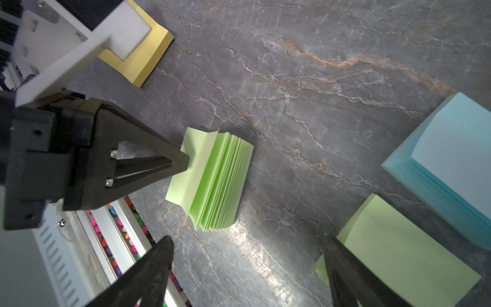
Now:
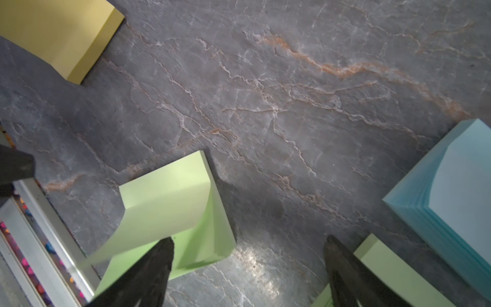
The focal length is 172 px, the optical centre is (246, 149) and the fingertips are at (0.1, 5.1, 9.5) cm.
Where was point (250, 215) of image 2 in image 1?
[268, 181]
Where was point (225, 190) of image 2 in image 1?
[248, 161]
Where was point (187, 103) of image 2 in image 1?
[218, 96]
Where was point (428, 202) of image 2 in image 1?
[412, 154]
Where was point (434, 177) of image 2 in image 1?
[419, 138]
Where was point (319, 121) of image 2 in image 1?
[323, 104]
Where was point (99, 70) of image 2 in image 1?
[154, 77]
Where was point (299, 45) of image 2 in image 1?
[306, 47]
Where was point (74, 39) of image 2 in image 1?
[140, 54]
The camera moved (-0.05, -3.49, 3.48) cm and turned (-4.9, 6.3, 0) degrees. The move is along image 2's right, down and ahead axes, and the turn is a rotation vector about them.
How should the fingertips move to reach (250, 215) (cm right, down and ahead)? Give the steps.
Same point in image 1: (268, 181)
Lens distortion: small
With the camera's turn undone = (268, 181) rotated by (4.9, -6.3, 0) degrees = (249, 166)
Parallax in y = 166 - 215 = -49 px
Pixels from centre = 166 - 149 = 17 px
Depth = (focal length * move down - pixels from centre * move ahead) / parallax = (172 * (-3.49) - 17 * 3.48) / (-49) = (-600.28 - 59.16) / (-49) = -659.44 / (-49) = 13.5 cm
Right of the camera ≈ 0.3 cm
Down from the camera ≈ 4.8 cm
Offset = (right, down, depth) - fingertips = (0.3, 4.8, 13.5) - (0.1, 5.1, 9.5) = (0.2, -0.3, 4.0) cm
If I closed now, would that point be between the fingertips? no
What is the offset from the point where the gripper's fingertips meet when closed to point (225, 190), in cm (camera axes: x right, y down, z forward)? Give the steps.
Same point in image 1: (248, 161)
Lens distortion: small
With the camera's turn undone = (248, 161) rotated by (4.9, -6.3, 0) degrees = (229, 146)
Parallax in y = 146 - 190 = -44 px
Pixels from centre = 146 - 149 = -3 px
Depth = (focal length * move down - pixels from centre * move ahead) / parallax = (172 * (-3.49) - (-3) * 3.48) / (-44) = (-600.28 - (-10.44)) / (-44) = -589.84 / (-44) = 13.4 cm
Right of the camera ≈ -1.6 cm
Down from the camera ≈ 3.0 cm
Offset = (right, down, depth) - fingertips = (-1.6, 3.0, 13.4) - (0.1, 5.1, 9.5) = (-1.7, -2.1, 3.9) cm
If I closed now, would that point be between the fingertips? no
